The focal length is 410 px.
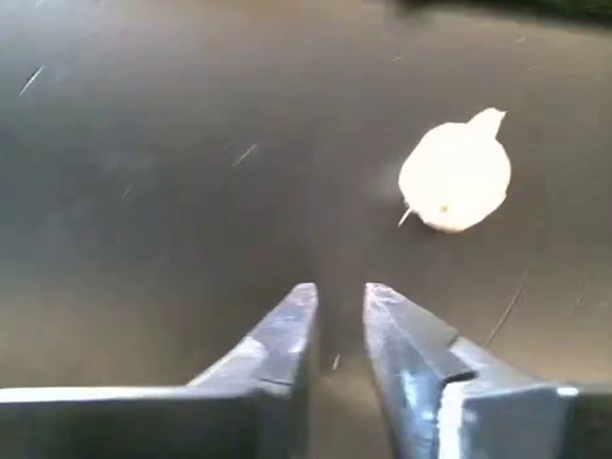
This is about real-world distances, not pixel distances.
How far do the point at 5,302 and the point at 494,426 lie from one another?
0.705 ft

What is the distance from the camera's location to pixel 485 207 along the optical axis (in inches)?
7.17

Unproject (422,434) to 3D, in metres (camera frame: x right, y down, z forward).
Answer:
(0.020, 0.034, 0.069)

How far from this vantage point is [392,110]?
220 mm

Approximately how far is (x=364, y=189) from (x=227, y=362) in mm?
157

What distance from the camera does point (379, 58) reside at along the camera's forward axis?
225 millimetres

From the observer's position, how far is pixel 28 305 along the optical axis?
19.0 centimetres

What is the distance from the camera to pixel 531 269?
8.18 inches

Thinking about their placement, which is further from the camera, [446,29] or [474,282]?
[446,29]

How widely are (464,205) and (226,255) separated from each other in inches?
4.39

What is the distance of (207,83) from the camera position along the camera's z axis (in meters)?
0.216

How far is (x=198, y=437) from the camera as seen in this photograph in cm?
3.5

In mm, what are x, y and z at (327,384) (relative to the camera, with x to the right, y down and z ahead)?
(10, 72, 192)

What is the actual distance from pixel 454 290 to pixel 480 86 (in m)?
0.113

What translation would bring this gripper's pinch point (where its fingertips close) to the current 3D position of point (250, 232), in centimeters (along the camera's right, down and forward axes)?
(-3.8, -1.7, 9.4)

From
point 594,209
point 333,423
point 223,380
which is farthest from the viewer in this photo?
point 594,209

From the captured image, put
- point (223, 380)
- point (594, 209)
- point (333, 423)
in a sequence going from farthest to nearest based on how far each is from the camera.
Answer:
point (594, 209) > point (333, 423) > point (223, 380)

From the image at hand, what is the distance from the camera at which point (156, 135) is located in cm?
20.9

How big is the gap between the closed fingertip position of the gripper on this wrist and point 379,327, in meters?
0.019

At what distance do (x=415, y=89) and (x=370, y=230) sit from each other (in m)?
0.082

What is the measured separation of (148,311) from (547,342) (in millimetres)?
193

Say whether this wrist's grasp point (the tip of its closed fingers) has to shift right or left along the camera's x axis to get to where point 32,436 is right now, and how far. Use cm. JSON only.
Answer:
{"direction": "left", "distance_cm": 3.5}

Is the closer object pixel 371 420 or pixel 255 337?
pixel 255 337

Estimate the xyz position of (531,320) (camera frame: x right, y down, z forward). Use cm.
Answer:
(11.1, 4.5, 20.3)

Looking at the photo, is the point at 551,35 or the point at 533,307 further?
the point at 551,35

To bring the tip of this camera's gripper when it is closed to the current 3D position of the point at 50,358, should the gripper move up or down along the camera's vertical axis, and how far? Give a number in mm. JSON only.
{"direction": "down", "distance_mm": 40}

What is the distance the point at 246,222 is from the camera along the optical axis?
8.02 inches
